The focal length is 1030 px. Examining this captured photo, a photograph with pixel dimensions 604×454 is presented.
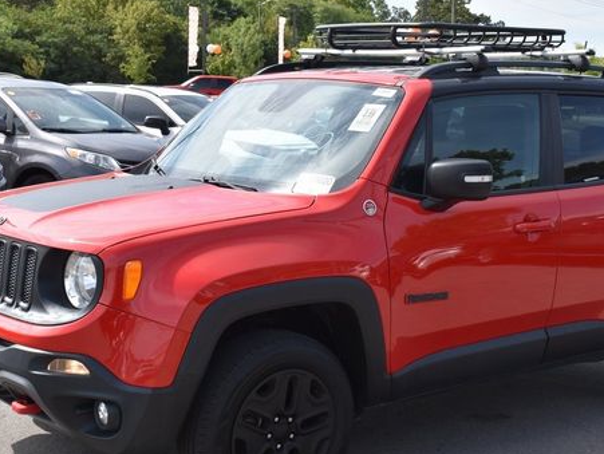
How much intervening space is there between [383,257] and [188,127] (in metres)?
1.58

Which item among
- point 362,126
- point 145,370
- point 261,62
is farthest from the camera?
point 261,62

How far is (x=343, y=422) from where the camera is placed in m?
4.17

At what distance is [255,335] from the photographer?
3967 mm

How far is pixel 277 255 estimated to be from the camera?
3.93 metres

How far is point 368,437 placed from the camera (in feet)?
16.6

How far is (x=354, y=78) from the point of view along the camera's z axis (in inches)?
189

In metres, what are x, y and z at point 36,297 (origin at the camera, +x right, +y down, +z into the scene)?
(-1.00, 0.27, 3.89)

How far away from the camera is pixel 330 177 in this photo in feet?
14.2

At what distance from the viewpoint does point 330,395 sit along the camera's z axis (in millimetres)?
4111

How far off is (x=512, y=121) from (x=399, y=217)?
37.3 inches

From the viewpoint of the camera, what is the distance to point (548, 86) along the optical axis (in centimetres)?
507

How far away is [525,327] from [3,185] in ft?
19.7

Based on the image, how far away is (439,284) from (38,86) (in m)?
8.14

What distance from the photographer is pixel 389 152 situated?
173 inches

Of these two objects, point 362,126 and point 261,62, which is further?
point 261,62

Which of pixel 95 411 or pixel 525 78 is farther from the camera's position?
pixel 525 78

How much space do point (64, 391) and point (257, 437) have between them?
0.76 m

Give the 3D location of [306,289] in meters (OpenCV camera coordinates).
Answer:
(0.02, 0.24, 3.97)

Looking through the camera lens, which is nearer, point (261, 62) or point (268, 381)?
point (268, 381)

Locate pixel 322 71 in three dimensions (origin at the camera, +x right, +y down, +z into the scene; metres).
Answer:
(0.10, -0.77, 5.14)

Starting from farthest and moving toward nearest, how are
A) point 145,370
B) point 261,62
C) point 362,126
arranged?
1. point 261,62
2. point 362,126
3. point 145,370

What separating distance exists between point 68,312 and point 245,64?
172 ft
